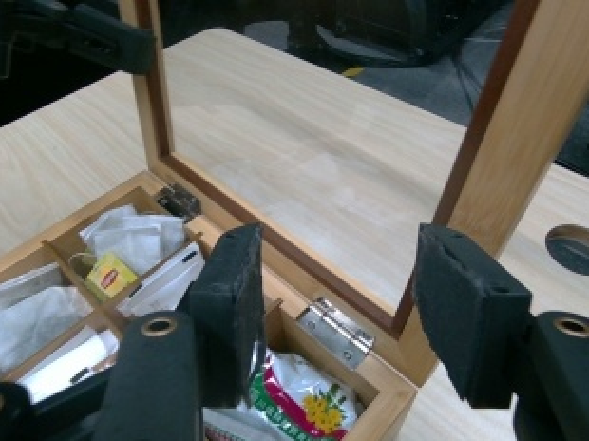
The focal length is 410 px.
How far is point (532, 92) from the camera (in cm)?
11.3
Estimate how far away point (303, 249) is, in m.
0.216
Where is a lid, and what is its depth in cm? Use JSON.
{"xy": [325, 160], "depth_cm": 19.0}
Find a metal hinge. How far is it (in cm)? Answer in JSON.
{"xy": [335, 331], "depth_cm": 20.6}
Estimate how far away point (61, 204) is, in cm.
38.3
